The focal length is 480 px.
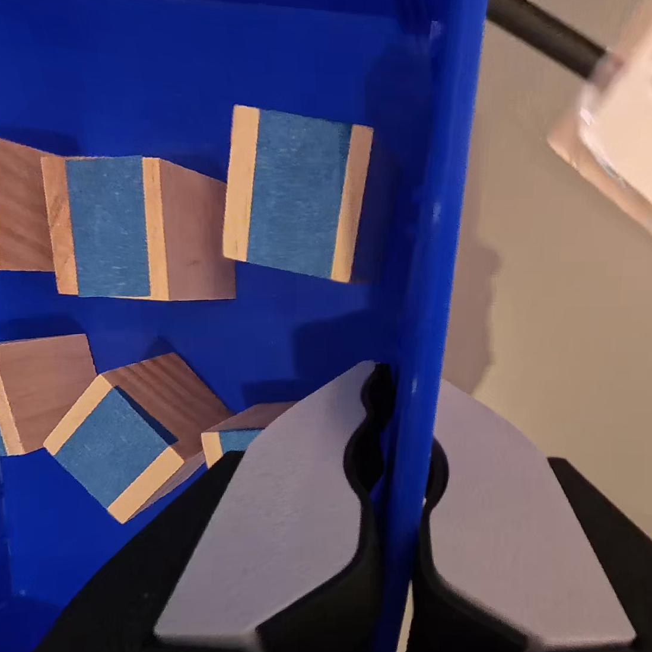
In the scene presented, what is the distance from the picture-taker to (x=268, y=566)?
6.8 cm

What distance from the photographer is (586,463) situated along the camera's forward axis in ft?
1.155

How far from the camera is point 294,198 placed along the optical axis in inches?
5.40

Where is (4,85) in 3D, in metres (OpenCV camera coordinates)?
(-0.108, -0.080, 0.207)

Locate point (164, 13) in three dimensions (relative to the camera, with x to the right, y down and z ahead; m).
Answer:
(-0.048, -0.096, 0.185)

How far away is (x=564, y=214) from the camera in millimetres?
345

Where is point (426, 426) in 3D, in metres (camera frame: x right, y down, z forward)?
(0.018, 0.018, 0.080)

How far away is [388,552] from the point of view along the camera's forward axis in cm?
8.3

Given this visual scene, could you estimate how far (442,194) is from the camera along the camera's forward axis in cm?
7.6

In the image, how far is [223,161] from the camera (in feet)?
0.590

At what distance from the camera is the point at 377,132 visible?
0.540 ft

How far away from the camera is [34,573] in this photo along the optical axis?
240mm

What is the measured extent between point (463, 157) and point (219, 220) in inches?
4.37
